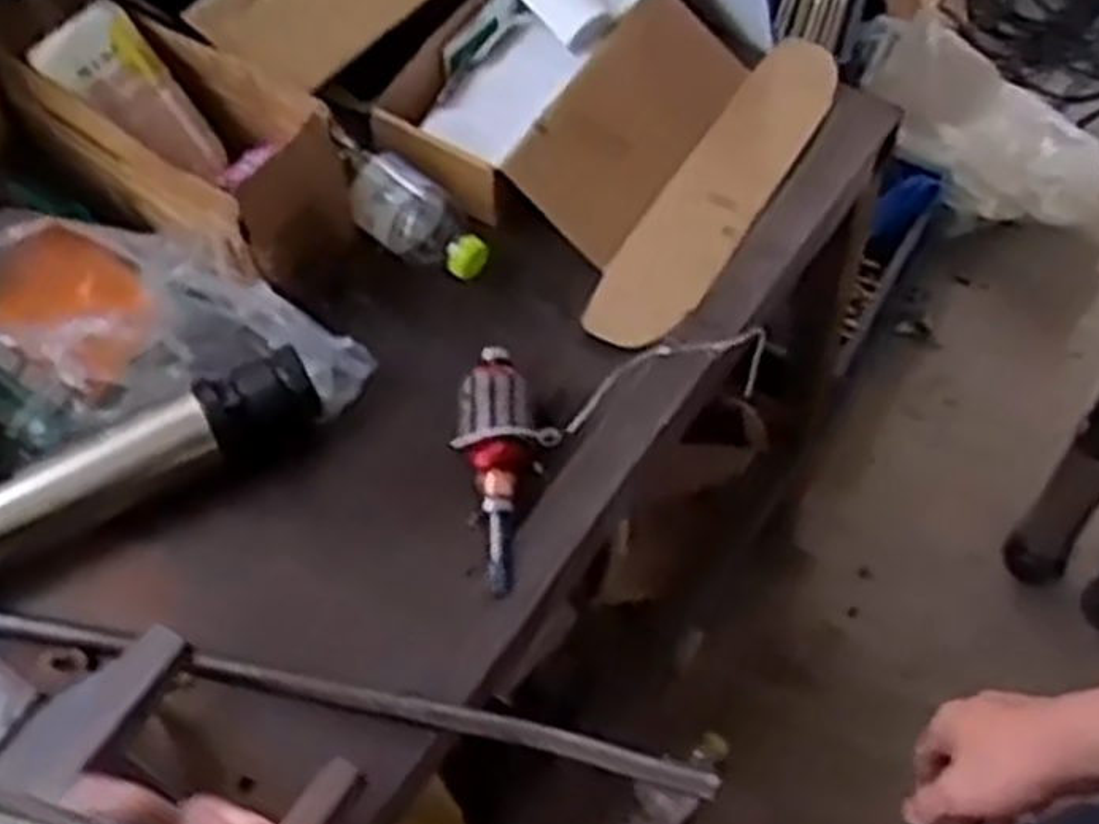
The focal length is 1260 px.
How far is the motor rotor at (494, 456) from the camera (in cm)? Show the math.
Edges: (464, 377), (511, 582)
Physical span ≈ 14.5 cm
Apparent span = √((511 - 464)² + (582 - 377)²) = 210 px
Depth = focal length · physical span / apparent span = 1260 · 14.5 / 210 = 87.0 cm
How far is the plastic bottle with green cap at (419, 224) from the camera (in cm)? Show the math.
Edges: (352, 175), (484, 268)
Physical span ≈ 12.6 cm
Apparent span = √((484 - 352)² + (268 - 175)²) = 161 px
Depth = focal length · physical span / apparent span = 1260 · 12.6 / 161 = 98.6 cm
